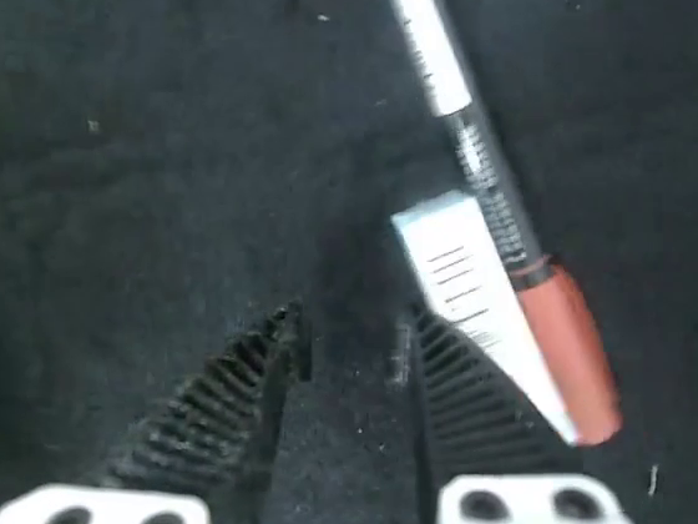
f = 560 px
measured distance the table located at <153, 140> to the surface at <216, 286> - 3.8 centimetres
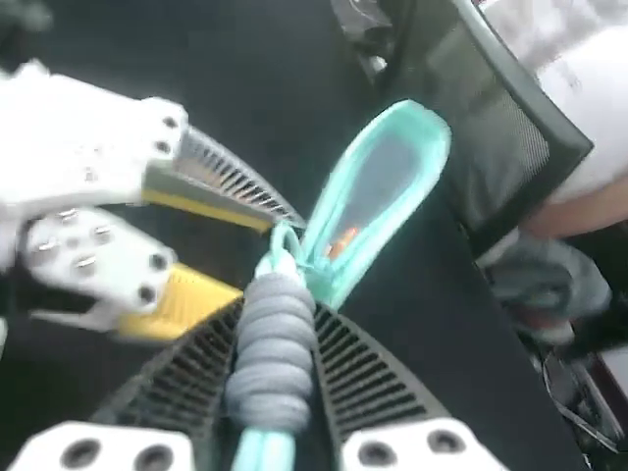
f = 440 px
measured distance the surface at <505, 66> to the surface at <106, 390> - 50.8 centimetres
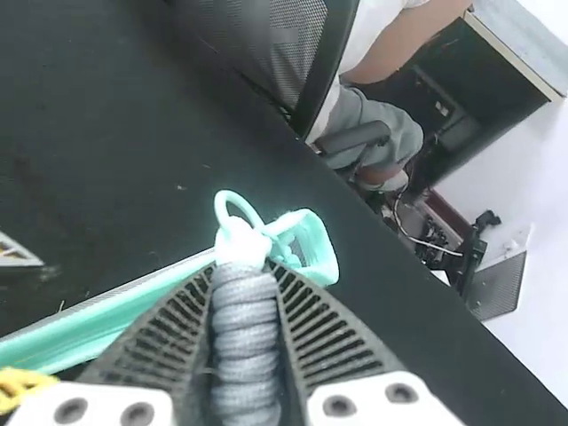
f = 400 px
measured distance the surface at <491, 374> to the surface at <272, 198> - 30.3 centimetres
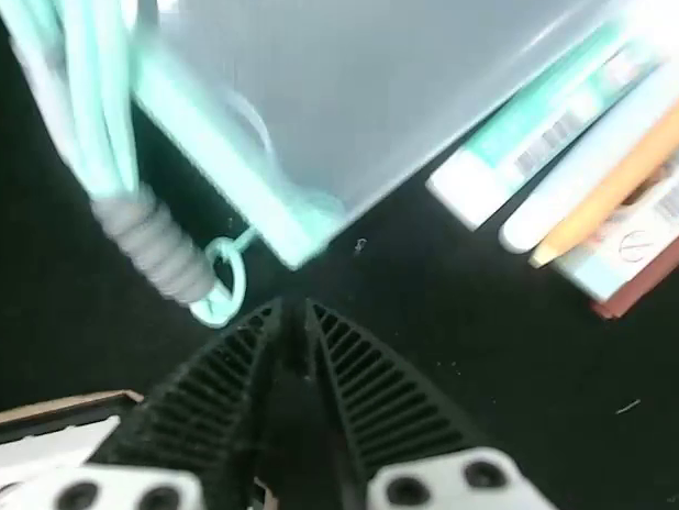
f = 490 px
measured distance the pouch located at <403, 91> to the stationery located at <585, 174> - 5.8 centimetres
